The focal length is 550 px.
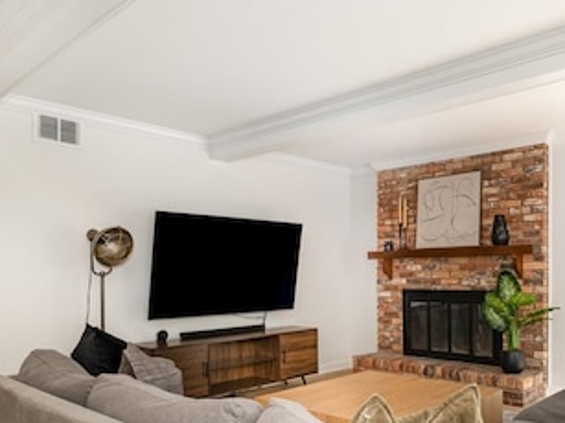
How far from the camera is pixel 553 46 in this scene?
278cm

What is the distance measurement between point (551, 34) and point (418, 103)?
0.93 metres

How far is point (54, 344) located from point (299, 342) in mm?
2078

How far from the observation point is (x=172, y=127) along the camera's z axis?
5063 mm

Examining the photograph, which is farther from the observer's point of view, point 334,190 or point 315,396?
point 334,190

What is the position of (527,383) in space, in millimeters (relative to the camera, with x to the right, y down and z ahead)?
(2095, 1473, 4298)

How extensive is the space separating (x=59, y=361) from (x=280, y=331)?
294cm

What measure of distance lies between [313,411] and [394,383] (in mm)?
893

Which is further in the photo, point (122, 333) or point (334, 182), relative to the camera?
point (334, 182)

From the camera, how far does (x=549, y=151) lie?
15.7ft

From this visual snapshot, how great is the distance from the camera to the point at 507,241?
15.9 feet

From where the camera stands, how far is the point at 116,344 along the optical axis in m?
3.53

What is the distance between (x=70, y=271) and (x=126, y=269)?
45 cm

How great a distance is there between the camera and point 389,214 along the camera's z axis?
6.07m

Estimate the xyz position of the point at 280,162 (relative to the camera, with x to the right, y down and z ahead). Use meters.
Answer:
(0.02, -0.49, 5.95)

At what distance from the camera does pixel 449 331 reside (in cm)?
528

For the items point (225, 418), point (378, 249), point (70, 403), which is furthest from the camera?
point (378, 249)

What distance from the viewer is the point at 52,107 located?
451 centimetres

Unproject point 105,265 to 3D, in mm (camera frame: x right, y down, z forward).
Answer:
(-1342, 449, 4534)

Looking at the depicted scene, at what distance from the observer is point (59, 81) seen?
4.00 metres

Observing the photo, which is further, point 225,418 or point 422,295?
point 422,295

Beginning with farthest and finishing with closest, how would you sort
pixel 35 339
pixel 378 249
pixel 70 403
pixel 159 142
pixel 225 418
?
pixel 378 249, pixel 159 142, pixel 35 339, pixel 70 403, pixel 225 418

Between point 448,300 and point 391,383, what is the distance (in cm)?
200
